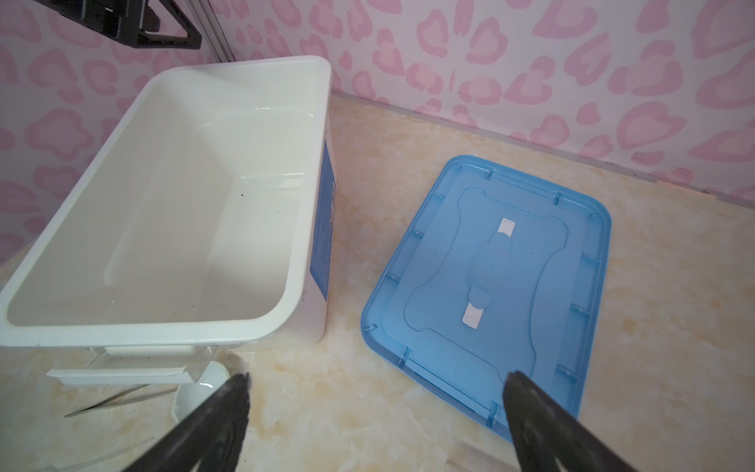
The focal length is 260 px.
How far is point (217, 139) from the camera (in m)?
0.397
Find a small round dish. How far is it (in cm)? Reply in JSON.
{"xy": [192, 394], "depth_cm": 31.2}
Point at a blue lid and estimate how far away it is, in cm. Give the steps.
Location: (483, 303)
Edges: (447, 401), (567, 188)
Span in pixels = √((567 - 447)² + (401 - 188)²) = 244 px
True span ≈ 34.0 cm
Depth = focal length × true span / span in pixels = 260 × 34.0 / 244 = 36.2 cm
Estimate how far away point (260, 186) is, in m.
0.461
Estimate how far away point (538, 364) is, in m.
0.300
